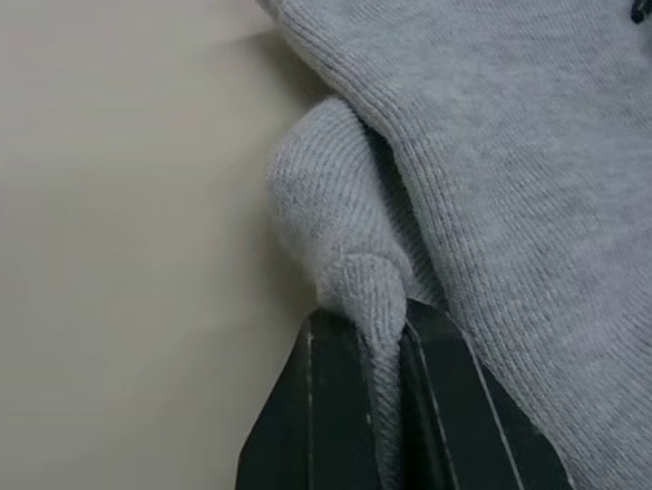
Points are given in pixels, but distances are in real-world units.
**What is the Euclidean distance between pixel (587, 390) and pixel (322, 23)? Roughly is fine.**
3 inches

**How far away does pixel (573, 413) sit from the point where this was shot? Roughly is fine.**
3 inches

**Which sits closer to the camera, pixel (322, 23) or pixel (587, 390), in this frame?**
pixel (587, 390)

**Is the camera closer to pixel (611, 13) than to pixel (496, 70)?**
no

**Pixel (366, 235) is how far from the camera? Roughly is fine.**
3 inches

